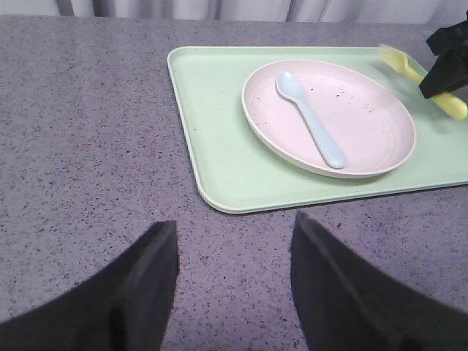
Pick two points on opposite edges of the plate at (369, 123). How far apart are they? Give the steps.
Physical size: about 19.4 cm
Edges: (242, 91), (414, 148)
Size in pixels = sqrt((414 - 242)^2 + (148 - 91)^2) = 181 px
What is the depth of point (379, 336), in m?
0.064
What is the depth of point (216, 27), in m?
0.562
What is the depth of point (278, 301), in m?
0.276
